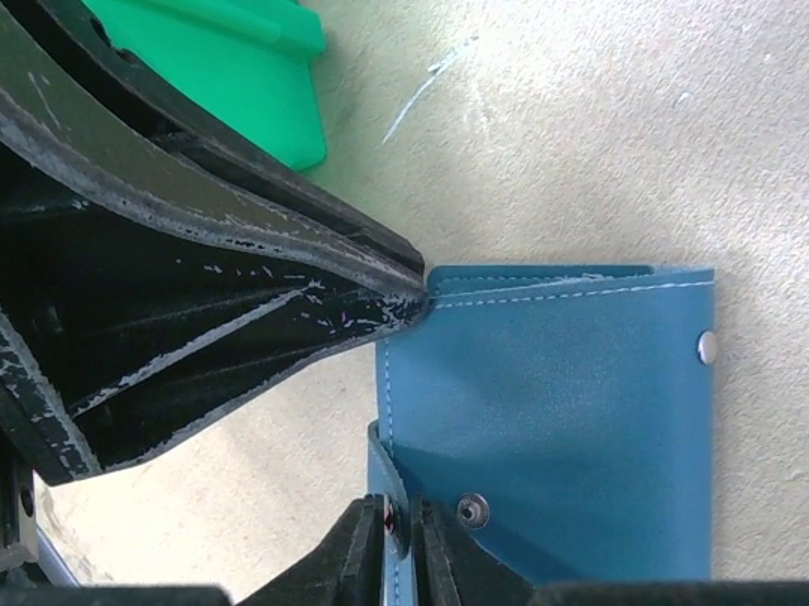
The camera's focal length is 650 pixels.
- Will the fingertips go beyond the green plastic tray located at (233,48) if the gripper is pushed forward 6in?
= yes
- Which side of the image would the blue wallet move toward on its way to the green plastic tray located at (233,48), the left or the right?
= left
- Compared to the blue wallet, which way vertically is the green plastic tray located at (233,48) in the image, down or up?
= up
